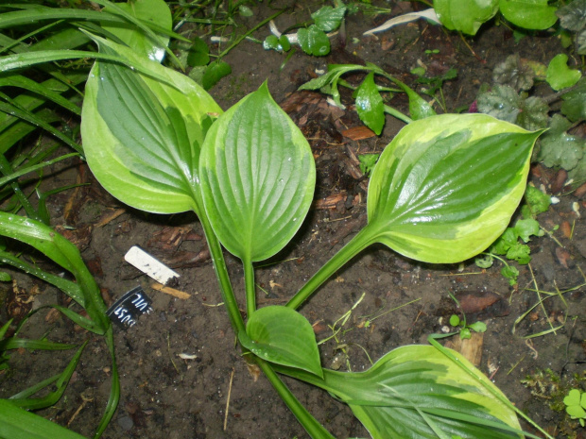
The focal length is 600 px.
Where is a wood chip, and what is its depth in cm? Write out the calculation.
Location: (170, 291)
Edges: (150, 284), (190, 296)
Size in pixels = sqrt((190 - 150)^2 + (296 - 284)^2) = 42 px
Actual size ≈ 3.9 cm
Depth = focal length * actual size / size in pixels = 600 * 3.9 / 42 = 55.7 cm
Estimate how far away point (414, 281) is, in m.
0.558
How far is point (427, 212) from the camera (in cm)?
48.6
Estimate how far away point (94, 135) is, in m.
0.474
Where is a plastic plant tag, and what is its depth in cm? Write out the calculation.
Location: (150, 265)
Edges: (127, 252), (173, 279)
Size in pixels = sqrt((173 - 127)^2 + (279 - 252)^2) = 53 px
Actual size ≈ 5.0 cm
Depth = focal length * actual size / size in pixels = 600 * 5.0 / 53 = 56.6 cm
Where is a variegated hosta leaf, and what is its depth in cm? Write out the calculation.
Location: (146, 131)
Edges: (112, 42), (172, 212)
Size in pixels = sqrt((172 - 112)^2 + (212 - 42)^2) = 180 px
Actual size ≈ 14.7 cm
Depth = focal length * actual size / size in pixels = 600 * 14.7 / 180 = 49.0 cm
